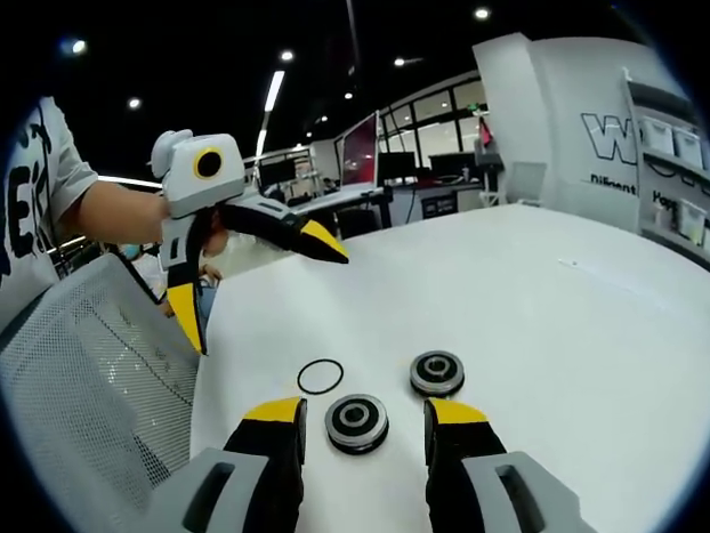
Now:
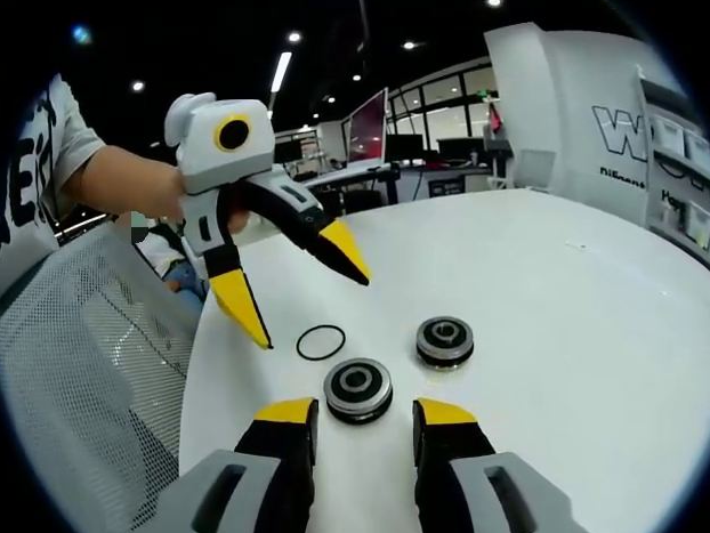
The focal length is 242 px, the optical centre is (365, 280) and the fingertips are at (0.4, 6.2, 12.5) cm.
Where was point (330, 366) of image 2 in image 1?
[330, 402]
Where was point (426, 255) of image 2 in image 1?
[419, 282]
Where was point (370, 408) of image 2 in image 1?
[368, 441]
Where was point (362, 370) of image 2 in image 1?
[360, 406]
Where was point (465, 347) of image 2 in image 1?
[456, 380]
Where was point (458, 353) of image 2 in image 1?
[449, 386]
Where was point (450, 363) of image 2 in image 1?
[442, 396]
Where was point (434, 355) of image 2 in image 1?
[427, 389]
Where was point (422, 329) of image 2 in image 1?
[415, 364]
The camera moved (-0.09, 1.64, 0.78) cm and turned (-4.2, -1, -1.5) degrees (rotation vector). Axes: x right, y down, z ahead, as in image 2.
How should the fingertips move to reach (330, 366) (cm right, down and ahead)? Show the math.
Match in image 1: (330, 402)
Lens distortion: too large to triangulate
Depth by eye ~ 17.3 cm
Right of the camera ~ -2.6 cm
Down from the camera ~ 6.5 cm
From the fingertips = (right, down, depth) - fingertips = (-2.6, 6.5, 17.3) - (0.4, 6.2, 12.5) = (-3.0, 0.3, 4.8) cm
Between the fingers? no
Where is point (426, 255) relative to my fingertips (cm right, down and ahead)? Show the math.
Match in image 1: (419, 282)
Lens distortion: too large to triangulate
Depth by eye ~ 33.3 cm
Right of the camera ~ 8.6 cm
Down from the camera ~ -3.6 cm
From the fingertips = (right, down, depth) - fingertips = (8.6, -3.6, 33.3) - (0.4, 6.2, 12.5) = (8.2, -9.8, 20.8) cm
Between the fingers? no
